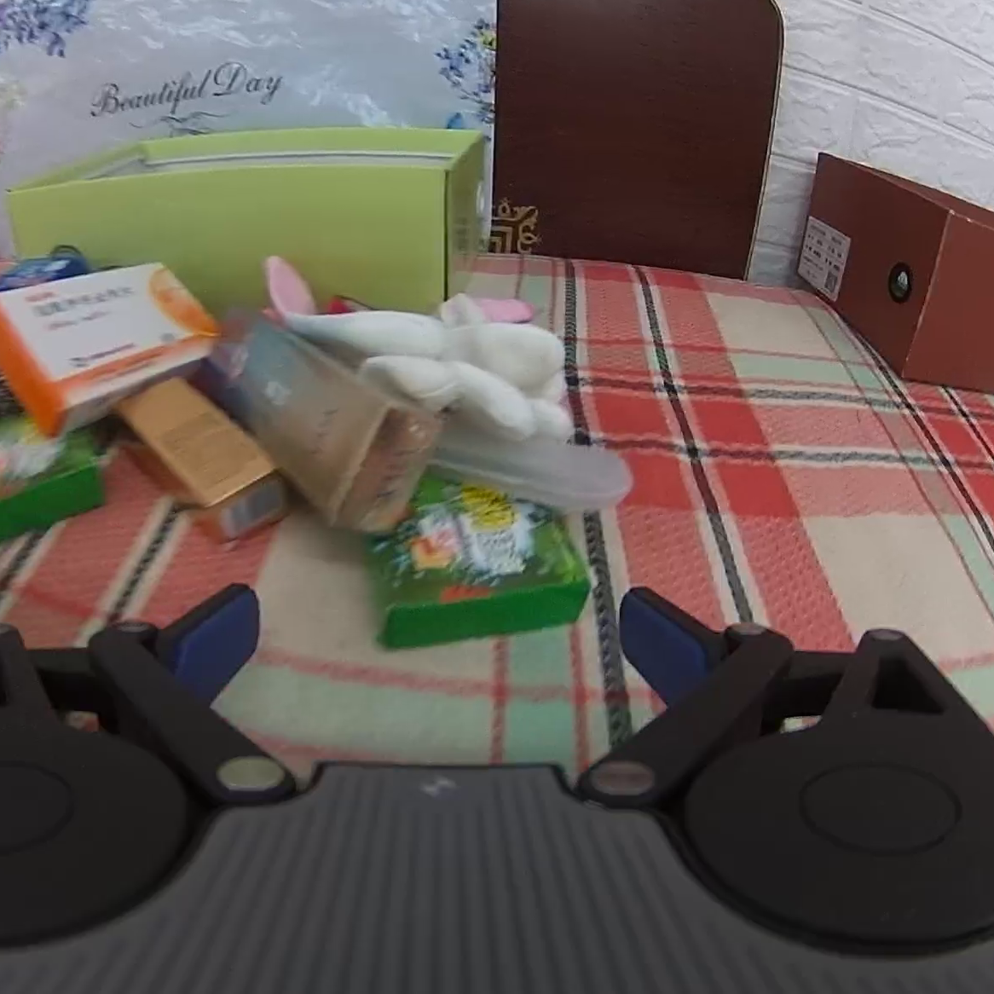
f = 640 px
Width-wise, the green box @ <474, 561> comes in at 6.1 centimetres.
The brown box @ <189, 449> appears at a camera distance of 21.4 centimetres.
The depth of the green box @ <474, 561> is 18.4 centimetres.
